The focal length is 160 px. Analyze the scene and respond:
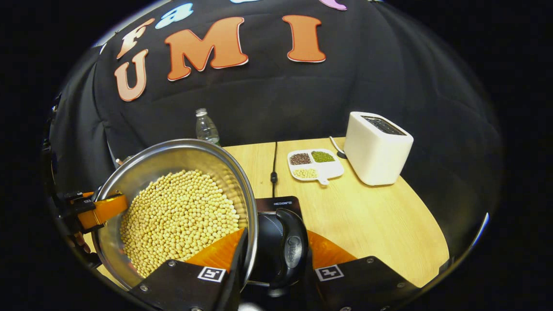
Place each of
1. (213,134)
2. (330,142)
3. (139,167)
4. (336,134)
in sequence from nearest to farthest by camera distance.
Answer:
1. (139,167)
2. (213,134)
3. (330,142)
4. (336,134)

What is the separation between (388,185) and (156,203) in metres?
0.51

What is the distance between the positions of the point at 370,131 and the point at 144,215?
0.46 meters

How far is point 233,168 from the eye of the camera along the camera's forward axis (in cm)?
15.7

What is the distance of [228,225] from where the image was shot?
0.15 m

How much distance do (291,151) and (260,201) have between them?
294mm

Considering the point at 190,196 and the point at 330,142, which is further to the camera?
the point at 330,142

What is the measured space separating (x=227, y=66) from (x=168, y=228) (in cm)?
59.6

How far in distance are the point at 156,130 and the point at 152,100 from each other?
7.54 inches

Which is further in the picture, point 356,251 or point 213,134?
point 213,134

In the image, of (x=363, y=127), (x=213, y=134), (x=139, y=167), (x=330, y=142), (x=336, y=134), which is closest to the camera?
(x=139, y=167)

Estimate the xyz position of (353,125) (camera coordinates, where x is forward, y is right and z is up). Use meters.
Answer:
(0.384, 0.214, 0.095)

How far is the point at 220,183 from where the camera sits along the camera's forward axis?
194 millimetres

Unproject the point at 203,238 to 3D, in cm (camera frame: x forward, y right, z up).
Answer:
(13.9, -8.4, -10.8)

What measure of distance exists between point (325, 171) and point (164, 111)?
72.2 centimetres

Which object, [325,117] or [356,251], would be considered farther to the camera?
[325,117]

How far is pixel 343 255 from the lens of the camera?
7.5 cm

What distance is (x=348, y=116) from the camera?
2.037 ft

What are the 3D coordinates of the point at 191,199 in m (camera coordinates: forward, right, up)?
(0.183, -0.119, -0.069)

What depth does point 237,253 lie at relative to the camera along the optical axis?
3.32 inches

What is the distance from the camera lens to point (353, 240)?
8.65 inches

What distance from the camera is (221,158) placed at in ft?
0.56

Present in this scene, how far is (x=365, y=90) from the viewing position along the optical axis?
0.54 meters
